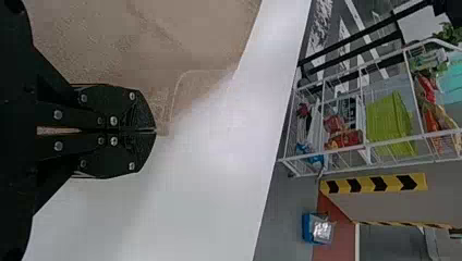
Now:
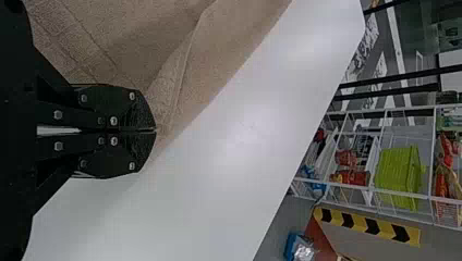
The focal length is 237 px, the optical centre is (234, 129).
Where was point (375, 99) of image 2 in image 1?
[346, 62]
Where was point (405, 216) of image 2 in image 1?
[407, 163]
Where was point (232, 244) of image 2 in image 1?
[229, 224]
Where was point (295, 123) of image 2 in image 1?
[266, 83]
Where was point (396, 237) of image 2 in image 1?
[404, 187]
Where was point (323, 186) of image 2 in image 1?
[320, 157]
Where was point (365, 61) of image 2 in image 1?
[328, 31]
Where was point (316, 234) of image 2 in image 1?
[328, 208]
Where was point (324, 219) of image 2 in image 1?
[331, 191]
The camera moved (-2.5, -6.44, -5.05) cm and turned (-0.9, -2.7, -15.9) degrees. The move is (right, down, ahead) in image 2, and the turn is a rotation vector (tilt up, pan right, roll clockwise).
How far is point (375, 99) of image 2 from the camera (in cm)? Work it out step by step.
Match in image 1: (346, 62)
Lens distortion: small
With the camera's turn undone = (346, 62) rotated by (0.9, 2.7, 15.9) degrees = (375, 92)
Parallax in y = 92 - 99 = -7 px, too small to triangulate
Estimated depth ≈ 377.1 cm
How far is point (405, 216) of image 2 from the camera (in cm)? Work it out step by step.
Match in image 1: (407, 163)
Lens distortion: small
With the camera's turn undone = (407, 163) rotated by (0.9, 2.7, 15.9) degrees = (408, 209)
Parallax in y = 209 - 216 = -7 px, too small to triangulate
Estimated depth ≈ 139.2 cm
